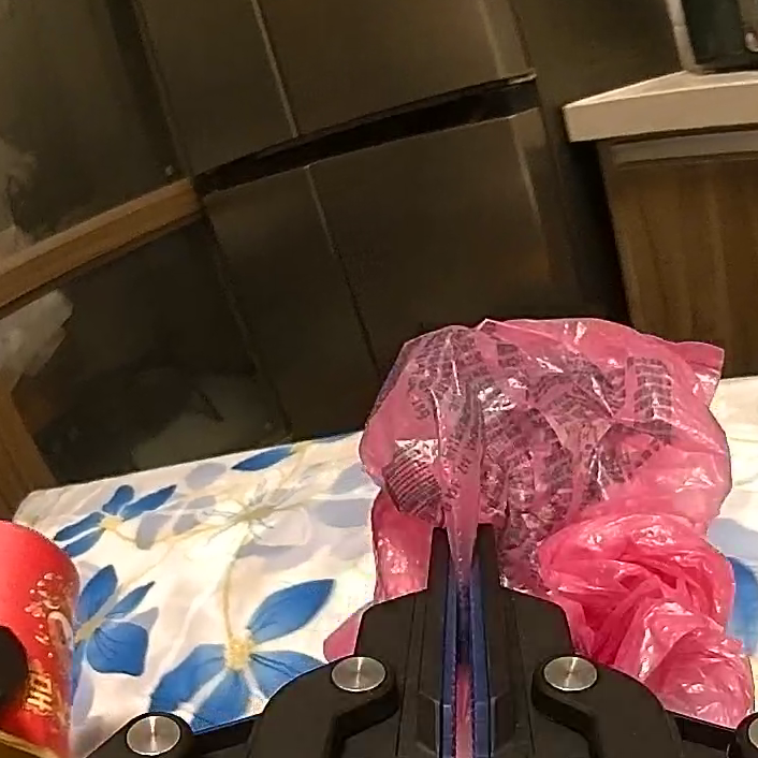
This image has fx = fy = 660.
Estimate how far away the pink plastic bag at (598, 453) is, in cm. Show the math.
True size ≈ 8.5 cm
Edge pixels: (363, 463), (727, 449)
Size in pixels = √((727 − 363)² + (463 − 449)²) = 364 px
Depth = focal length × true size / size in pixels = 660 × 8.5 / 364 = 15.4 cm
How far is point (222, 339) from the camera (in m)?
1.316
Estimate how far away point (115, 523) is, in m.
0.414
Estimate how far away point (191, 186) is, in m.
1.162
